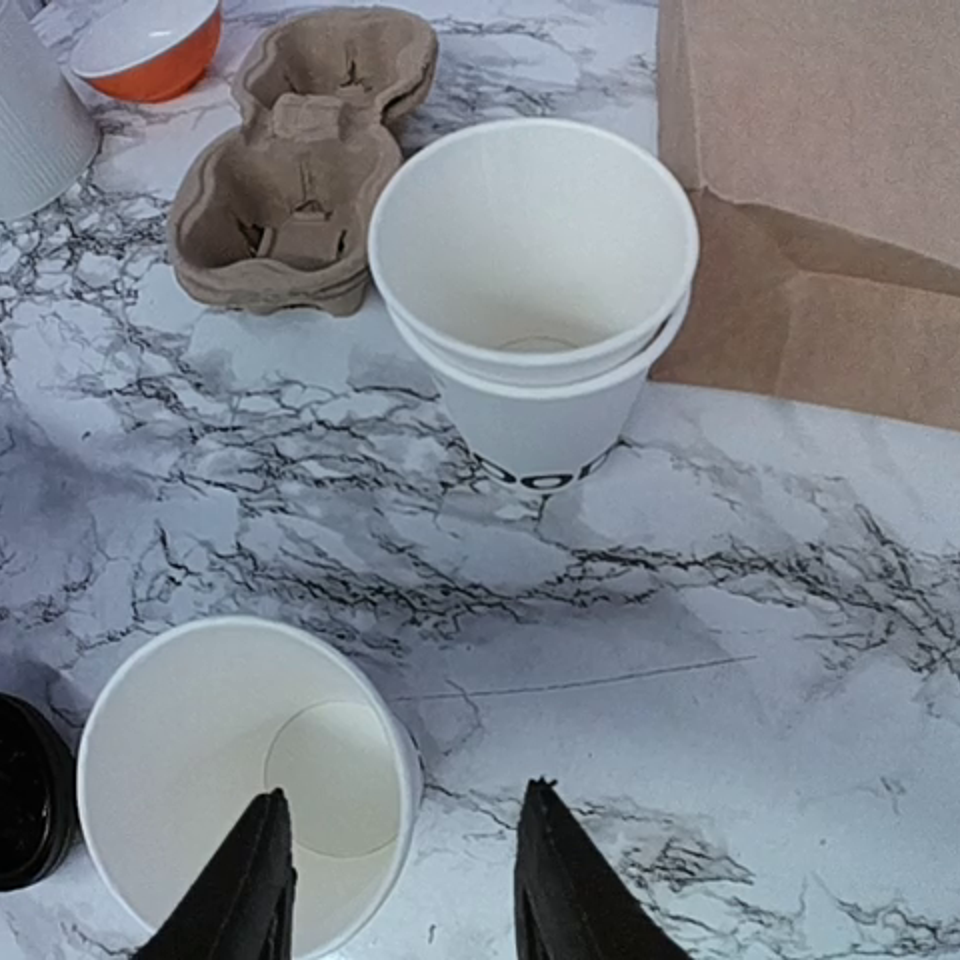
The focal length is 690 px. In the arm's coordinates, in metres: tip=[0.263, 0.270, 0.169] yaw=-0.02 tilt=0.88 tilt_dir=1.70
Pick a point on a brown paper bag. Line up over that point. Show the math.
Brown paper bag: at (859, 145)
Going straight down, the gripper lands at: (477, 782)
Error right in the picture: about 0.156 m
Error up in the picture: about 0.184 m
Picture right, in the arm's axes = (cos(yaw), sin(yaw)) = (cos(-0.02), sin(-0.02)) = (1.000, -0.020)
Picture up, in the arm's axes = (-sin(yaw), cos(yaw)) = (0.020, 1.000)
Move = error right * picture right + error up * picture up = 0.156 * (1.000, -0.020) + 0.184 * (0.020, 1.000) = (0.160, 0.181) m
Target = tip + move = (0.263, 0.270) + (0.160, 0.181) = (0.423, 0.451) m
Length of the move = sqrt(0.160^2 + 0.181^2) = 0.242 m
Lined up before the move (within 0.02 m)? 0.242 >= 0.02, so no
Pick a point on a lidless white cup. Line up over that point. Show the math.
Lidless white cup: at (233, 709)
Going straight down, the gripper lands at: (477, 782)
Error right in the picture: about -0.075 m
Error up in the picture: about 0.027 m
Picture right, in the arm's axes = (cos(yaw), sin(yaw)) = (cos(-0.02), sin(-0.02)) = (1.000, -0.020)
Picture up, in the arm's axes = (-sin(yaw), cos(yaw)) = (0.020, 1.000)
Move = error right * picture right + error up * picture up = -0.075 * (1.000, -0.020) + 0.027 * (0.020, 1.000) = (-0.074, 0.029) m
Target = tip + move = (0.263, 0.270) + (-0.074, 0.029) = (0.189, 0.299) m
Length of the move = sqrt((-0.074)^2 + 0.029^2) = 0.079 m
Lined up before the move (within 0.02 m)? 0.079 >= 0.02, so no
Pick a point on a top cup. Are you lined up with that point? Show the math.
Top cup: at (535, 241)
Going straight down, the gripper lands at: (477, 782)
Error right in the picture: about 0.036 m
Error up in the picture: about 0.169 m
Picture right, in the arm's axes = (cos(yaw), sin(yaw)) = (cos(-0.02), sin(-0.02)) = (1.000, -0.020)
Picture up, in the arm's axes = (-sin(yaw), cos(yaw)) = (0.020, 1.000)
Move = error right * picture right + error up * picture up = 0.036 * (1.000, -0.020) + 0.169 * (0.020, 1.000) = (0.039, 0.168) m
Target = tip + move = (0.263, 0.270) + (0.039, 0.168) = (0.302, 0.438) m
Length of the move = sqrt(0.039^2 + 0.168^2) = 0.172 m
Lined up (within 0.02 m)? 0.172 >= 0.02, so no
